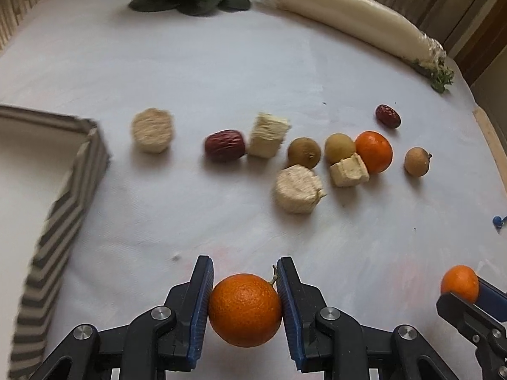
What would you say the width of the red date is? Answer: 2.7 cm.
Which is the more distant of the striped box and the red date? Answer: The red date.
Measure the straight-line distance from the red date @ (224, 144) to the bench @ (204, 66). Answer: 10.2 cm.
